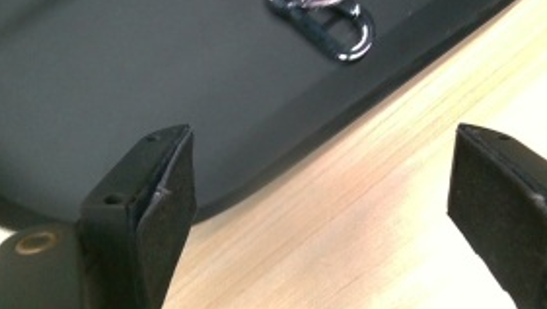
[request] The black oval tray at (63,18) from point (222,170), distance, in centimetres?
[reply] 8.4
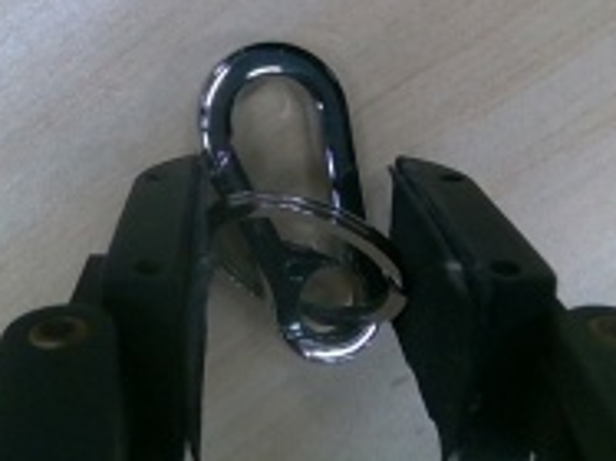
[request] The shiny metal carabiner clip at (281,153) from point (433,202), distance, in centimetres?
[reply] 2.0
